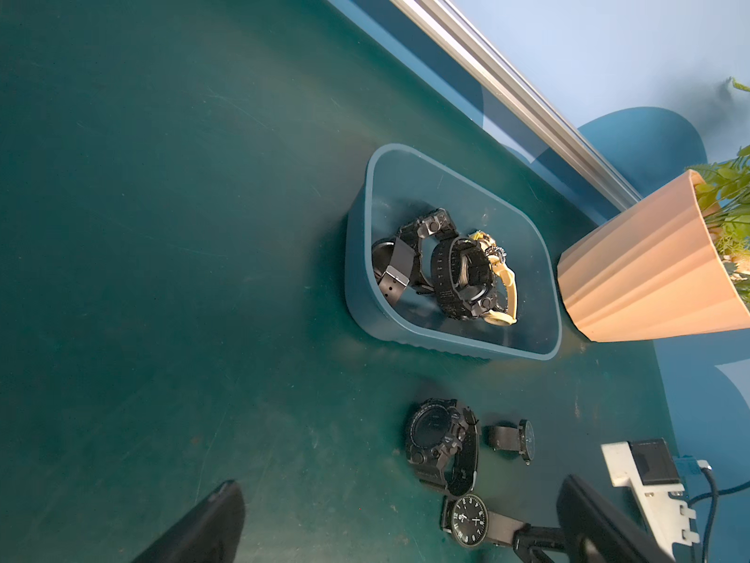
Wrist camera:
Query: Would the black watch at <442, 429> have to move rightward in the image to sit directly above or below the peach flowerpot at <645, 284>? Return JSON.
Result: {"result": "yes"}
Query: Were the photo printed and hung upside down on a wall, which of the black watch at <442, 429> or the peach flowerpot at <645, 284> would be seen nearer the ceiling? Return JSON.
Result: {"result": "the black watch"}
Query: To avoid crossing, the arm entering from the image's right edge should take which object, the peach flowerpot at <645, 284> or the black watch at <442, 429>? Return JSON.
Result: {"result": "the peach flowerpot"}
Query: Should the photographer's focus distance for the peach flowerpot at <645, 284> be set nearer or farther compared with that for the black watch at <442, 429>? Return JSON.
Result: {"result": "farther"}
